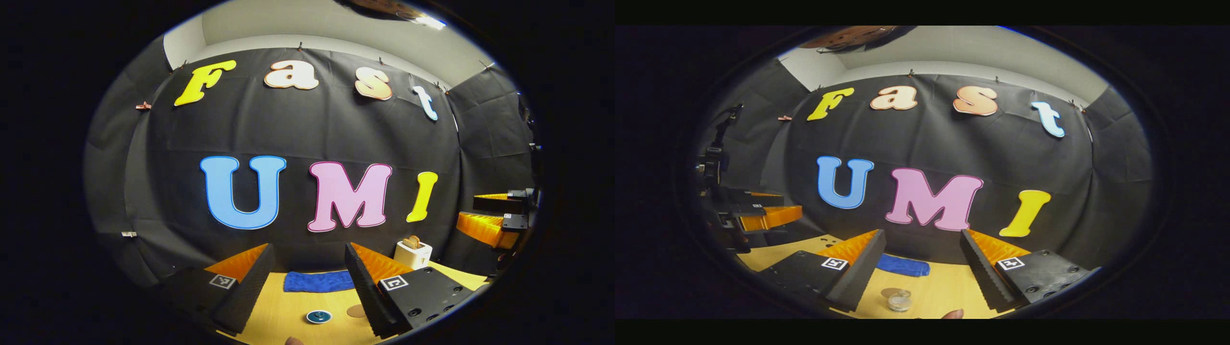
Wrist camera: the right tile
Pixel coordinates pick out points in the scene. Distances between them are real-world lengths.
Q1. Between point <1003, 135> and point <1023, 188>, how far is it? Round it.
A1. 0.29 meters

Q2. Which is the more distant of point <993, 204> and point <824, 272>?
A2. point <993, 204>

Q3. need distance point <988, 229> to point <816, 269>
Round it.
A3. 0.73 meters

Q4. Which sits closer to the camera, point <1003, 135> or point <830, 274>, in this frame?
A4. point <830, 274>

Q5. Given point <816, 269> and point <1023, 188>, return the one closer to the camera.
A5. point <816, 269>

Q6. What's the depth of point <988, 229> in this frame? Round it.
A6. 0.66 meters

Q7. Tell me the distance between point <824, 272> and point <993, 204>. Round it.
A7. 0.71 meters

